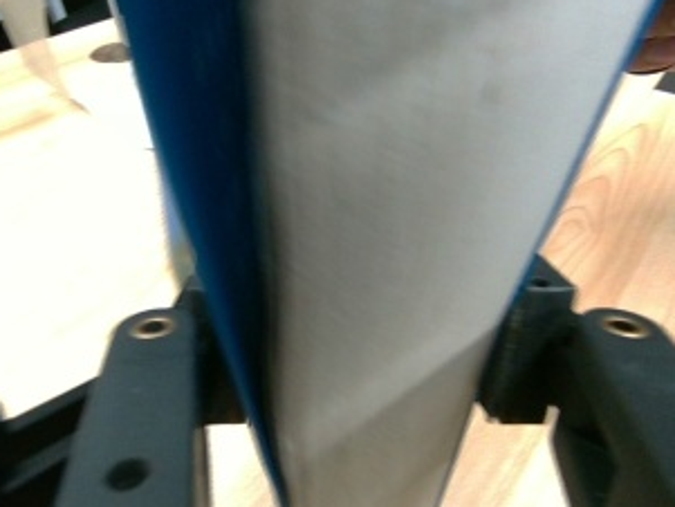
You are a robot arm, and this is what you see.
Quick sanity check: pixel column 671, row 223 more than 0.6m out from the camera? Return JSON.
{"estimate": false}
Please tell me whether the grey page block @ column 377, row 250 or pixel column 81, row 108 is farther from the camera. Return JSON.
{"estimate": "pixel column 81, row 108"}
